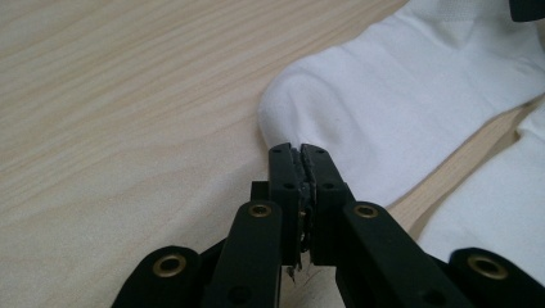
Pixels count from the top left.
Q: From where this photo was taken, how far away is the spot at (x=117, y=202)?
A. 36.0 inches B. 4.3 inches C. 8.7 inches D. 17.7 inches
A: B. 4.3 inches
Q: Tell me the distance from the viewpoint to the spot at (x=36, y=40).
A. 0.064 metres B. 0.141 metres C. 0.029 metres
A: B. 0.141 metres
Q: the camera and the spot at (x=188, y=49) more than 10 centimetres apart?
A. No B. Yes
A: B. Yes
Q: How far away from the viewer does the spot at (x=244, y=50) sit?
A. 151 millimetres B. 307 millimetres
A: A. 151 millimetres
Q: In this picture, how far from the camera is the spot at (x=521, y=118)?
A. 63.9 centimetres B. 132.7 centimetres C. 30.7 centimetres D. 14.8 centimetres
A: D. 14.8 centimetres
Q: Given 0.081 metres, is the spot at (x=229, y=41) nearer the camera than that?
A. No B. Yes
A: A. No
